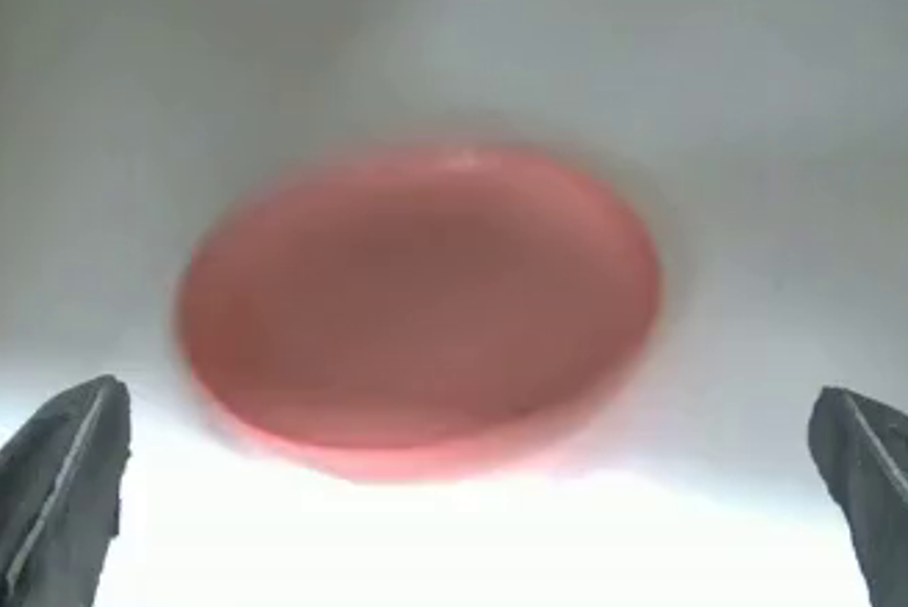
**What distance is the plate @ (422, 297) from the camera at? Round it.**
roughly 37 centimeters

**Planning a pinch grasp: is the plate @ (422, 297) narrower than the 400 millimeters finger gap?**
yep

